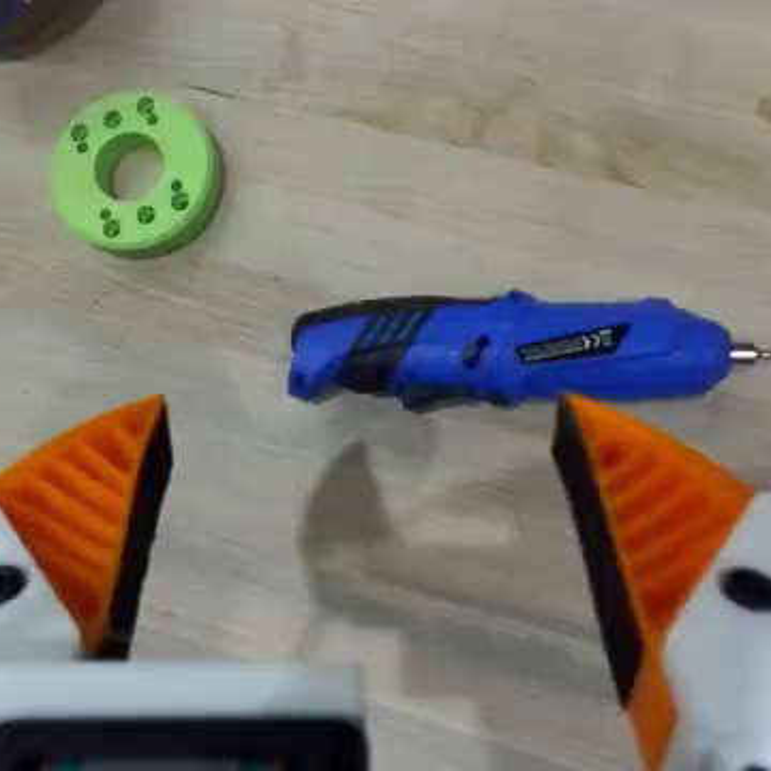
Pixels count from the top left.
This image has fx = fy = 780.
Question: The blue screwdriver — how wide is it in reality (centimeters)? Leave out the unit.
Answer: 4.8

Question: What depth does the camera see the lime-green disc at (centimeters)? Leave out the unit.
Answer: 41.3

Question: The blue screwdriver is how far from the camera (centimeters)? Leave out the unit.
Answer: 36.0

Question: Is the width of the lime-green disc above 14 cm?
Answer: no

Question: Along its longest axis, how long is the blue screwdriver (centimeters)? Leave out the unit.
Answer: 19.8

